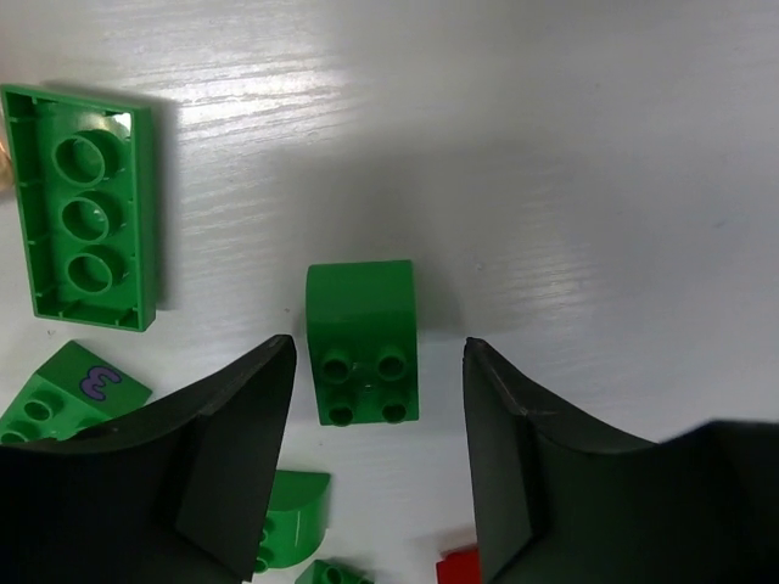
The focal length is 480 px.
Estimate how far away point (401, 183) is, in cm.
13.6
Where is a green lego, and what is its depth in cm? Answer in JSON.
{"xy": [360, 304], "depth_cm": 13.5}
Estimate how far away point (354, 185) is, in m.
0.137
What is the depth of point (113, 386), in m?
0.156
